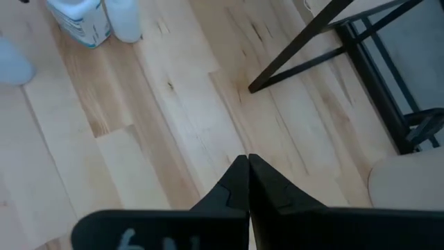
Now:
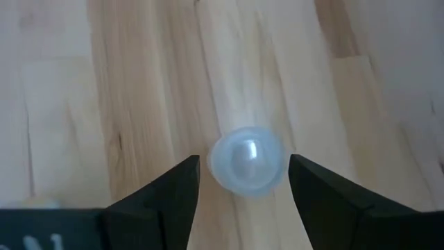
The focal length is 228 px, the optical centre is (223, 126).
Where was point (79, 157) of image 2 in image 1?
[36, 38]
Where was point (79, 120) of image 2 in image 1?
[31, 19]
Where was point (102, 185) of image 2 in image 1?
[54, 51]
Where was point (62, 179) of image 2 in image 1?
[28, 50]
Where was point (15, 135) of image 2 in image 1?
out of view
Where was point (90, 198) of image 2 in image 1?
[48, 58]
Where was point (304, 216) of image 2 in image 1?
on the gripper
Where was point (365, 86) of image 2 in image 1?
out of view
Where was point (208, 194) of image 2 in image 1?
[118, 50]
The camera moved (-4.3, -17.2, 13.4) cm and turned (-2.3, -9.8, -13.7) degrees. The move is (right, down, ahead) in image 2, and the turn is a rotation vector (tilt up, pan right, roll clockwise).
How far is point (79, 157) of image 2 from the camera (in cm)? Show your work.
Match in image 1: (36, 38)
Lens distortion: small
With the camera's turn undone = (36, 38) rotated by (2.3, 9.8, 13.7) degrees = (114, 3)
Shift in y = 3 − 157 = -154 px
Pixels from centre = 3 − 126 = -123 px
Depth = (focal length × move down − pixels from centre × move ahead) / shift = (228 × (-17.2) − (-123) × 13.4) / (-154) = (-3921.6 − (-1648.2)) / (-154) = -2273.4 / (-154) = 14.8 cm
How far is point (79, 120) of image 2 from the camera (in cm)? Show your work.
Match in image 1: (31, 19)
Lens distortion: small
With the camera's turn undone = (31, 19) rotated by (2.3, 9.8, 13.7) degrees = (114, -15)
Shift in y = -15 − 120 = -135 px
Pixels from centre = -15 − 126 = -141 px
Depth = (focal length × move down − pixels from centre × move ahead) / shift = (228 × (-17.2) − (-141) × 13.4) / (-135) = (-3921.6 − (-1889.4)) / (-135) = -2032.2 / (-135) = 15.1 cm
